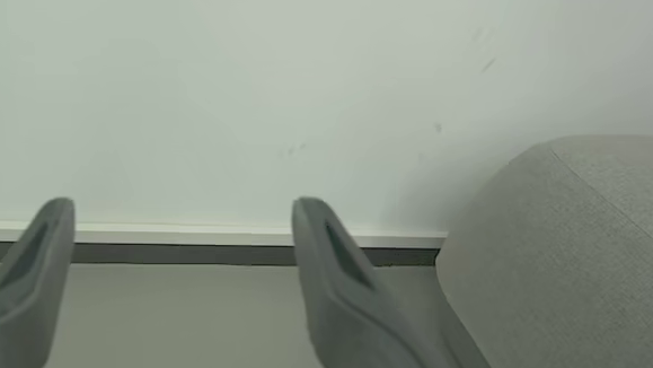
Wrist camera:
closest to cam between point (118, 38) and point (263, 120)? Point (118, 38)
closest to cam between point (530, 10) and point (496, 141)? Point (530, 10)
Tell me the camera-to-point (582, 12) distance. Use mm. About 767mm
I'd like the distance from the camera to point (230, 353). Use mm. About 699mm
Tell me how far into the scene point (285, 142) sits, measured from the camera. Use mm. About 728mm
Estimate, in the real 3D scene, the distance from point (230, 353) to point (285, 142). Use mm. About 286mm
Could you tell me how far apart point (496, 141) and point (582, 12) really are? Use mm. About 189mm
